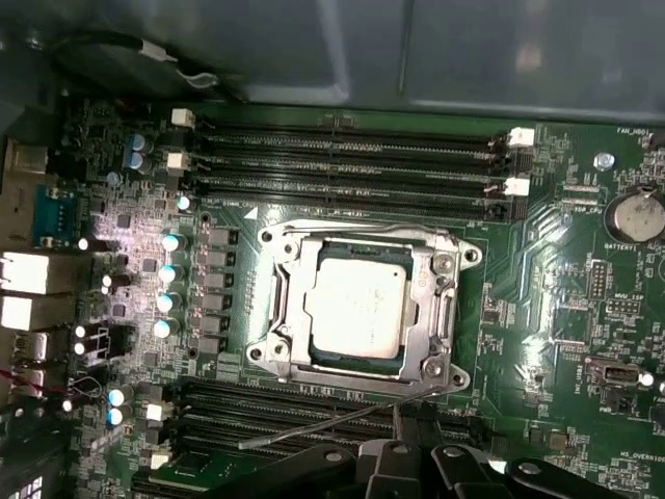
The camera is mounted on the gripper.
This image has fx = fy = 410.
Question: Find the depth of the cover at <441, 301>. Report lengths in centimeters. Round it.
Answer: 18

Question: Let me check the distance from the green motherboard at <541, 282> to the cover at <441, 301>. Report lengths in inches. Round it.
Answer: 2

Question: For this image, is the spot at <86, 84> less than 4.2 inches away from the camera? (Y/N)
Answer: N

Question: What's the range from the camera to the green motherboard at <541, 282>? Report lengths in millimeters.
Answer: 180

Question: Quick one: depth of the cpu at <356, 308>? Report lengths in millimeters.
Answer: 182

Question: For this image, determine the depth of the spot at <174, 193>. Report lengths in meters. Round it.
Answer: 0.20

